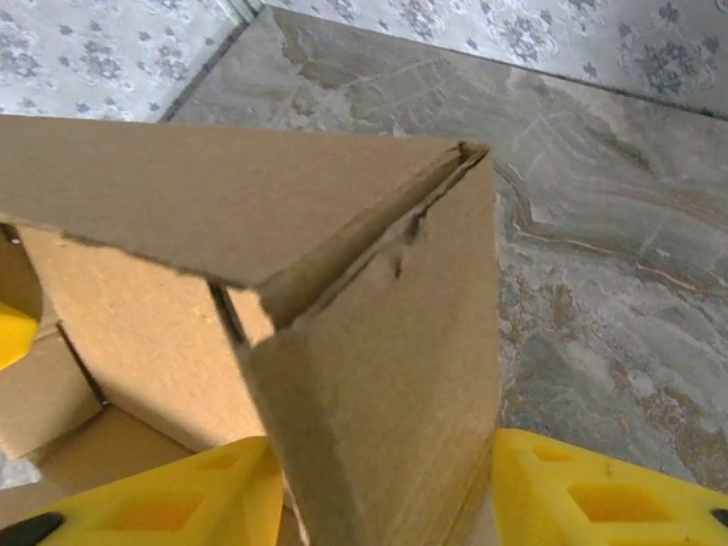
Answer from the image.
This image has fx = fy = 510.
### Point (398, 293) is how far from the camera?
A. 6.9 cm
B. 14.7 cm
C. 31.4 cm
A. 6.9 cm

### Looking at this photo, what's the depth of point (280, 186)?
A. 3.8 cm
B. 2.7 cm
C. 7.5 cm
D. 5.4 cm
C. 7.5 cm

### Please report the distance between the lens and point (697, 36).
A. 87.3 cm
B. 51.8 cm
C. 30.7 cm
C. 30.7 cm

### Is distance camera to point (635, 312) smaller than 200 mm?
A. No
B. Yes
A. No

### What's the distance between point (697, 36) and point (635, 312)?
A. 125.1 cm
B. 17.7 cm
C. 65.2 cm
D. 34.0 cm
B. 17.7 cm

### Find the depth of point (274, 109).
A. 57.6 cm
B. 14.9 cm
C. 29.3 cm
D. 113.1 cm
A. 57.6 cm

